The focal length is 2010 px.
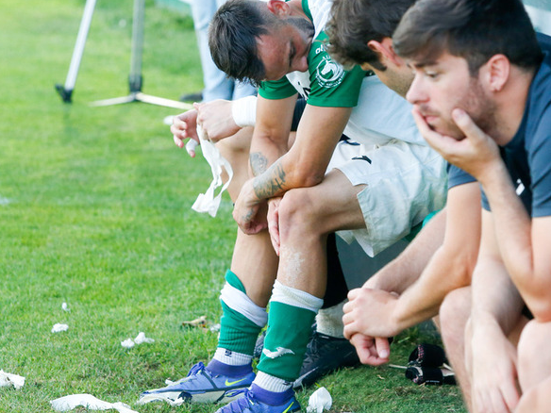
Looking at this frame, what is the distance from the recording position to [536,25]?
725 centimetres

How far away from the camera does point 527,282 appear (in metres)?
3.97

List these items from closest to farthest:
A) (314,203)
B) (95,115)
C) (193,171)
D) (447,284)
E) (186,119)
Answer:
(447,284) → (314,203) → (186,119) → (193,171) → (95,115)

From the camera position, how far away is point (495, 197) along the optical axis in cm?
411

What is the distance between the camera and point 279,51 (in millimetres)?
6234

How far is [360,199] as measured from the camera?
20.3 feet

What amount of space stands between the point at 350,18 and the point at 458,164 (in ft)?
3.53

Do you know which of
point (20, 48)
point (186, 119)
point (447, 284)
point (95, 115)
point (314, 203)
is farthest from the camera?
point (20, 48)

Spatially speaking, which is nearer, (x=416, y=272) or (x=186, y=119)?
(x=416, y=272)

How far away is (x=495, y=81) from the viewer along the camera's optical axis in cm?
414

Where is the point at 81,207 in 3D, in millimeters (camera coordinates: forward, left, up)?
(10413, 1001, -7)

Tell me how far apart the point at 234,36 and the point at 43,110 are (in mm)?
8357

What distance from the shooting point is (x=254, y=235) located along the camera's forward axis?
6664mm

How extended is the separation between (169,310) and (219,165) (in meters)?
0.75

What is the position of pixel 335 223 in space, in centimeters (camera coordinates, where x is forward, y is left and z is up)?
(625, -19, -5)

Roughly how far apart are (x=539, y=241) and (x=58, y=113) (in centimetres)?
1062

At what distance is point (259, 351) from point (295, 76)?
1060 millimetres

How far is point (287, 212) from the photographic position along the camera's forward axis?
6.12 meters

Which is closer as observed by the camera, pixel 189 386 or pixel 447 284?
pixel 447 284

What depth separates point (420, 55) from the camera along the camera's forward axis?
13.5ft

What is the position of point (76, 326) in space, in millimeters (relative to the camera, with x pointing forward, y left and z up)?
(7461, 734, -445)

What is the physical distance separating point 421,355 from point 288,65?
115cm

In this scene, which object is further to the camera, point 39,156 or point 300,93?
point 39,156
